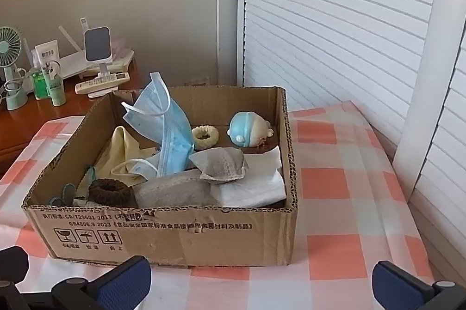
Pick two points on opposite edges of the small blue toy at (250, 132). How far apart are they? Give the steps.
Real size ≈ 4.9 cm
Endpoints: (233, 116), (262, 143)
Size in the image = √((262 − 233)² + (143 − 116)²) = 40 px
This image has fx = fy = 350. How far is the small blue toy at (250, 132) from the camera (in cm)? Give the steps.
Depth = focal length × real size / size in the image = 350 × 4.9 / 40 = 42.9 cm
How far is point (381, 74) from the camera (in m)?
0.497
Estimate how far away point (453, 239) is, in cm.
38.4
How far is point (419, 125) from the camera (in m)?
0.399
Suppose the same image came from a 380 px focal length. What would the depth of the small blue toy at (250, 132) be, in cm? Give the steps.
Depth = focal length × real size / size in the image = 380 × 4.9 / 40 = 46.6 cm
